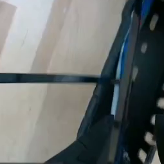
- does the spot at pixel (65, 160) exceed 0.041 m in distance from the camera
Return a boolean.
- true
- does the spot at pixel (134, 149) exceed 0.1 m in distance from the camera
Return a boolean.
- true
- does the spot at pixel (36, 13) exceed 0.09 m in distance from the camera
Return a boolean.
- true
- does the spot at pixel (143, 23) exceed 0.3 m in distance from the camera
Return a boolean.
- false
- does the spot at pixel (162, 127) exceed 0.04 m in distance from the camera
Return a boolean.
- true
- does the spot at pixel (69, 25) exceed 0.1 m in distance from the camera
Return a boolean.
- true
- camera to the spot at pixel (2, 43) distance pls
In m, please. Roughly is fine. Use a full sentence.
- From the lens, the spot at pixel (2, 43) is about 0.19 m away.
